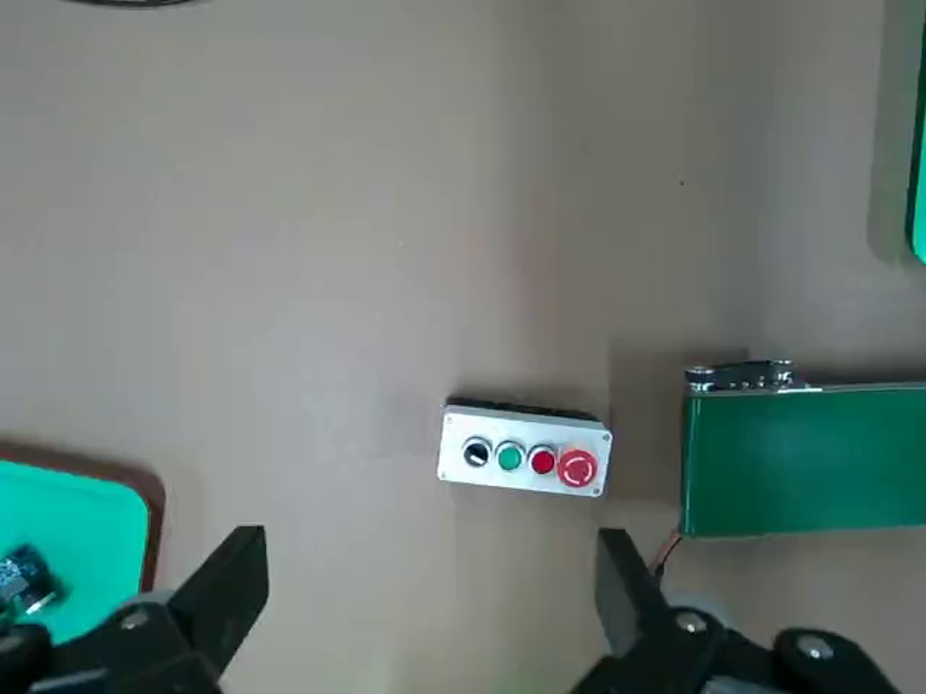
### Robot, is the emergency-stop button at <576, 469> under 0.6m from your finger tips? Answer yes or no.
yes

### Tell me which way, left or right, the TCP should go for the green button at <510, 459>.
Right, I think.

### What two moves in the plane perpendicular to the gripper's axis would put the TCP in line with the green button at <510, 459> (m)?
You'd move 0.046m right and 0.102m down.

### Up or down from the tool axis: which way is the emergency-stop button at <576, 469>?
Move the gripper down.

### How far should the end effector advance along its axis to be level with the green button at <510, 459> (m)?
Around 0.390m forward.

